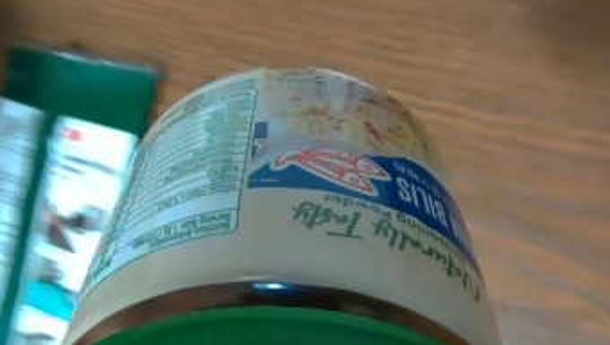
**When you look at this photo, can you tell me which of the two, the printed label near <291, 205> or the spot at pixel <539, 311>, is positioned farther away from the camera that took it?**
spot at pixel <539, 311>

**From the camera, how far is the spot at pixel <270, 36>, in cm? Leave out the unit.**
34.6

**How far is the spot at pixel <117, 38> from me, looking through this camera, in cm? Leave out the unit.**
39.0

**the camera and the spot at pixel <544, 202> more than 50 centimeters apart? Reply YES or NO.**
NO.

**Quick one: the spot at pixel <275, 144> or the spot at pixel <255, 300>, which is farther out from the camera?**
spot at pixel <275, 144>

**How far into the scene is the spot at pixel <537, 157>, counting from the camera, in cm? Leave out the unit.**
28.6

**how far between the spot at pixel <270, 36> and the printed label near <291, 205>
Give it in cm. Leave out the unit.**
27.8

